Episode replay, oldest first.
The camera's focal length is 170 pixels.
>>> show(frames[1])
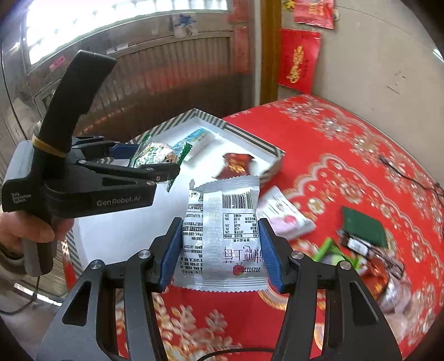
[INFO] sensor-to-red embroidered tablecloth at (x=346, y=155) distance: 11 inches
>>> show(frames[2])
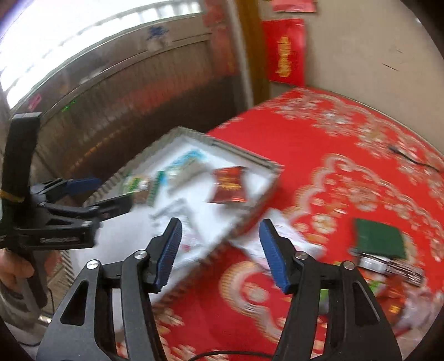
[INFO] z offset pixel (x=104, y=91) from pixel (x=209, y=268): 5 inches
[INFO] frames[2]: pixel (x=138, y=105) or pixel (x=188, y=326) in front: pixel (x=188, y=326)
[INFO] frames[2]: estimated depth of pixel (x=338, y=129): 11 inches
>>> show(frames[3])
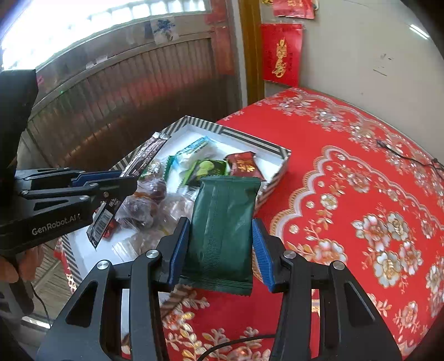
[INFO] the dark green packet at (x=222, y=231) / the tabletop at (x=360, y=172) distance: 11 inches
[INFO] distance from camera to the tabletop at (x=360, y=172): 9 inches
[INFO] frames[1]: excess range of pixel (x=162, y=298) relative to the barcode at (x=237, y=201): 1 inch
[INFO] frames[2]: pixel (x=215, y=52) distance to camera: 18 inches
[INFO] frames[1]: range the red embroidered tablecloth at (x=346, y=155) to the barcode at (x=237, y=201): 12 inches
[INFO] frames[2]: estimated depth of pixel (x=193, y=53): 16 inches
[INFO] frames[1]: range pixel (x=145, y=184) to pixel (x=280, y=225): 6 inches
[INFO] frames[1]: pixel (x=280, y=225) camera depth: 7 inches
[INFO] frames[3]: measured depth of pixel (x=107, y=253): 7 inches
